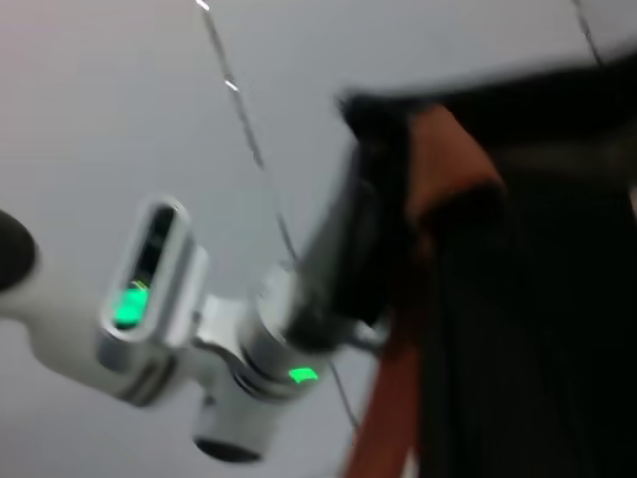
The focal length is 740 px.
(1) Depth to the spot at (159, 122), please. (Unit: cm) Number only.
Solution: 77.6
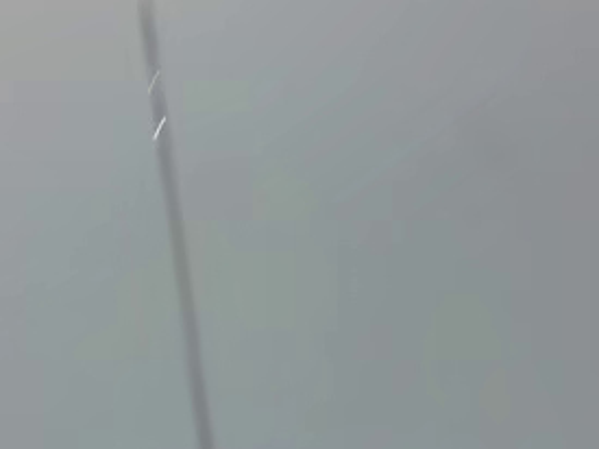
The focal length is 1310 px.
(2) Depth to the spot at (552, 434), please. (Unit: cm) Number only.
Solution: 91.1
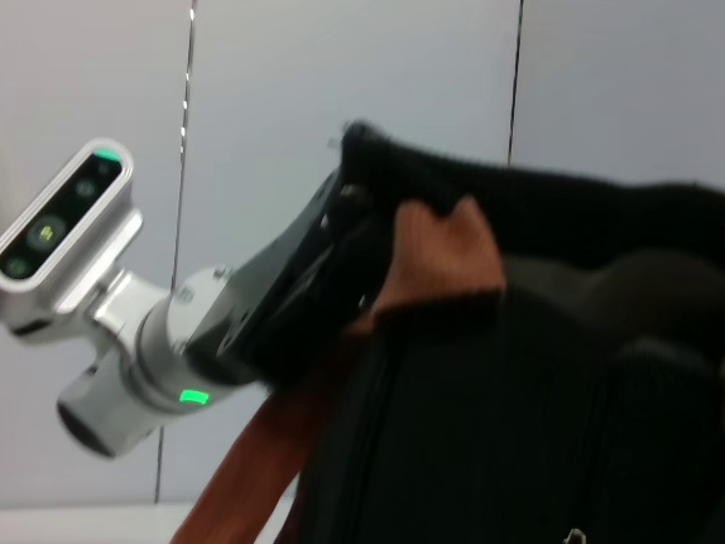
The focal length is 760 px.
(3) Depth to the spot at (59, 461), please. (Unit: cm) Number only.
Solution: 75.9
